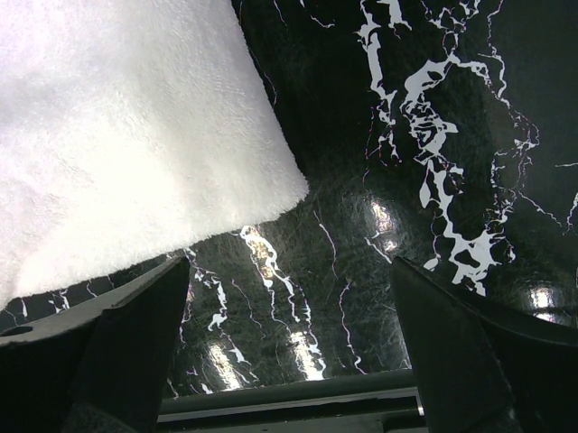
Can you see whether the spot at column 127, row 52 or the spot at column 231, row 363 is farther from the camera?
spot at column 231, row 363

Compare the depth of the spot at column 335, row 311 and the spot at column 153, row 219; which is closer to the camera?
spot at column 153, row 219

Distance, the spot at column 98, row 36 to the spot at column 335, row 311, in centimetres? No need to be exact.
23

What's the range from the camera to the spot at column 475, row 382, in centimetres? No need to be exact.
8

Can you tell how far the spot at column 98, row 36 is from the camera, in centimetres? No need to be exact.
19

